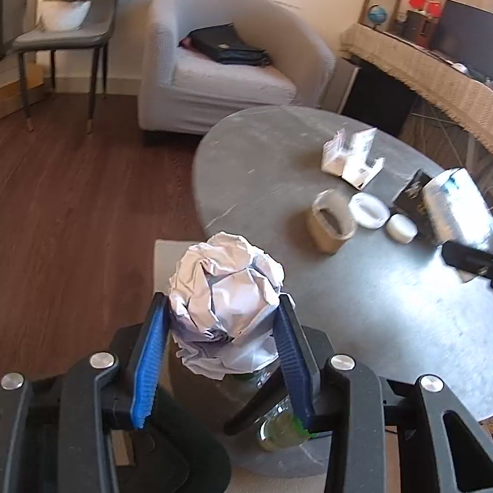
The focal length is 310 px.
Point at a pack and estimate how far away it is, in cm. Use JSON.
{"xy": [459, 211], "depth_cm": 16.7}
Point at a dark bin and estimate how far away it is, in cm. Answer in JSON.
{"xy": [172, 475], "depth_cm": 45.3}
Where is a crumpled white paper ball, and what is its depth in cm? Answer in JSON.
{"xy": [225, 290], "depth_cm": 11.2}
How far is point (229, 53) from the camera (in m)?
1.137
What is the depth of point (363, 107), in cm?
153.3
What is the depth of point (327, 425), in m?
0.061
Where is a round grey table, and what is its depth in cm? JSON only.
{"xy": [401, 308], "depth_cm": 21.0}
